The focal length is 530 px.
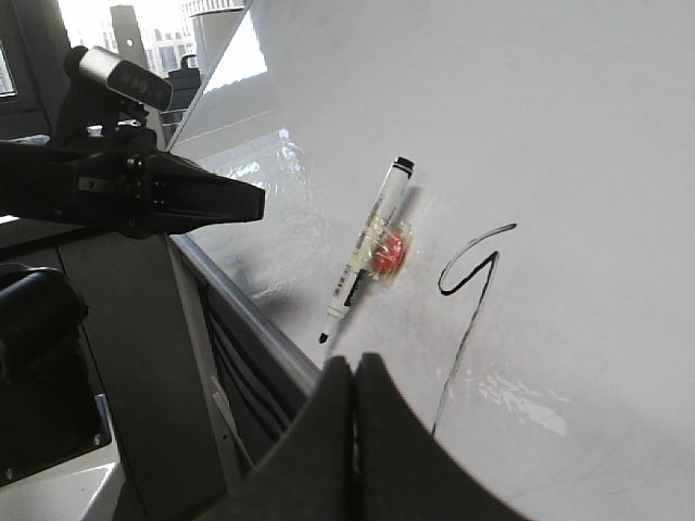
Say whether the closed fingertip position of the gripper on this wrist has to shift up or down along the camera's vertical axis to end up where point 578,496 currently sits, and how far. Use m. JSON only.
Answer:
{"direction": "down", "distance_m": 0.071}

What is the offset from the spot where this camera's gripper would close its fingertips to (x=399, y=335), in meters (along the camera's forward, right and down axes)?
(0.216, 0.029, 0.023)

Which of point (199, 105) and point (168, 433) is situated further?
point (168, 433)

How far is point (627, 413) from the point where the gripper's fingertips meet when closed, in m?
0.157

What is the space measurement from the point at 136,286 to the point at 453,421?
0.887 metres

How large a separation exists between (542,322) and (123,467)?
1.307 feet

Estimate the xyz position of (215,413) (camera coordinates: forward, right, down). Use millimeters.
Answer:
(1169, -298, 358)

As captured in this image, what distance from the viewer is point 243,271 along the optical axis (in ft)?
1.734

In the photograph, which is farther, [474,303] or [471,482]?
[474,303]

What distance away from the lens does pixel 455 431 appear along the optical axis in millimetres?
277

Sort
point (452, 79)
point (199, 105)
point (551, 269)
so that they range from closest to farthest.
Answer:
1. point (551, 269)
2. point (452, 79)
3. point (199, 105)

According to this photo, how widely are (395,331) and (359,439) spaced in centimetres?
25.6

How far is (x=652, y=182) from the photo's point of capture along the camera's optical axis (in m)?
0.251

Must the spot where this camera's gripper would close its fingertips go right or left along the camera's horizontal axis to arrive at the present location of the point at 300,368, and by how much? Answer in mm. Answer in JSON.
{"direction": "left", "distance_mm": 38}

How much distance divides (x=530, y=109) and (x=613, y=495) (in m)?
0.215

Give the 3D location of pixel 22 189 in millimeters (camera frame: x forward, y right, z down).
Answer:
(357, -219, -40)

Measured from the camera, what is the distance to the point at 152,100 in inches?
15.07

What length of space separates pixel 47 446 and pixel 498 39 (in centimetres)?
49.0

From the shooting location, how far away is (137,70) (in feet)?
1.215

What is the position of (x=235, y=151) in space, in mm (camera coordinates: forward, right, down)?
(682, -149, -125)

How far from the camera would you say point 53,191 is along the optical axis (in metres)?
0.348

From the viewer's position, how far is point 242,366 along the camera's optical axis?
596mm

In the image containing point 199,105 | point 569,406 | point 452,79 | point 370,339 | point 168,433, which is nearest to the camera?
point 569,406

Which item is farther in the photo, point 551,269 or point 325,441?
point 551,269

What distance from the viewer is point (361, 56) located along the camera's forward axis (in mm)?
521

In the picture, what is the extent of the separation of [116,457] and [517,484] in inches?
14.70

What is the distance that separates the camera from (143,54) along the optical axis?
0.882 metres
